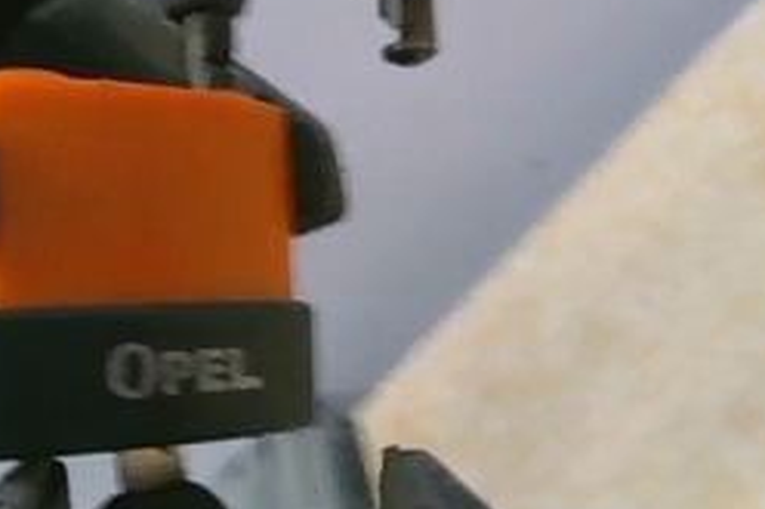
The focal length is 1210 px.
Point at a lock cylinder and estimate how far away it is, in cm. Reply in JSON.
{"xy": [124, 313], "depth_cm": 13.3}
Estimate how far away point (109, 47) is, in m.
0.185
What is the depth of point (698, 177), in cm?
59.8
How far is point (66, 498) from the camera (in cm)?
12.5
